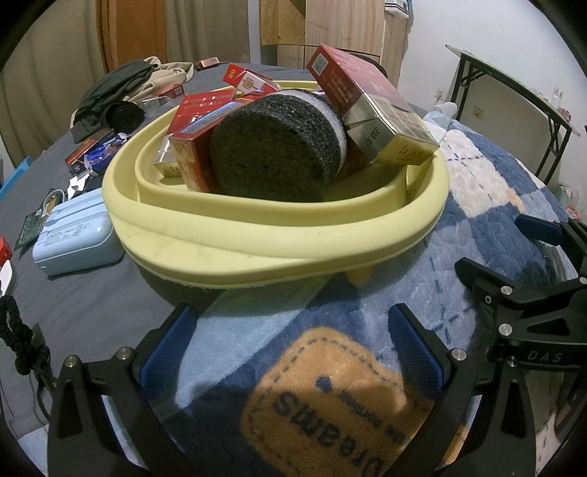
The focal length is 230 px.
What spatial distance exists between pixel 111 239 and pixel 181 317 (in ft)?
0.269

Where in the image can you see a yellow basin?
(256, 241)

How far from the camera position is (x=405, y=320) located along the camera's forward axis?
0.311ft

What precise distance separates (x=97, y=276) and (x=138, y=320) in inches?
2.31

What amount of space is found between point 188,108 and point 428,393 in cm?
25.0

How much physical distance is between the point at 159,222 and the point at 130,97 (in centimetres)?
40.4

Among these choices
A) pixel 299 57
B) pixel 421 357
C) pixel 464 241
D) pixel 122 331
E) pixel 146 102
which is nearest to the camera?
pixel 421 357

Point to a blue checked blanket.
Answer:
(422, 275)

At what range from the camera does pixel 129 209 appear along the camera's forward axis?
8.6cm

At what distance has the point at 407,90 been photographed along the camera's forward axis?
1348 mm

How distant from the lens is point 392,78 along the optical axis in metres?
1.261

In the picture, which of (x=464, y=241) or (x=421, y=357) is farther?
(x=464, y=241)

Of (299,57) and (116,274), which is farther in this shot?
(299,57)

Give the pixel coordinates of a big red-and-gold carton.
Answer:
(374,109)

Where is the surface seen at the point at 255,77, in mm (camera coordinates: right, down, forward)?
(-32, -161, 172)

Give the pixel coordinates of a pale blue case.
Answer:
[76, 235]

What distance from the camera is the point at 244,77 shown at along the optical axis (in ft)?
0.577

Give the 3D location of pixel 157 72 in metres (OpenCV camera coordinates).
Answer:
(-0.265, -0.349, 0.294)

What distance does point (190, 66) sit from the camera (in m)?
0.385

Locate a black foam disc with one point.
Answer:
[271, 154]

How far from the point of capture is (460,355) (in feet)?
0.194

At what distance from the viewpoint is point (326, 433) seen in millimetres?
75
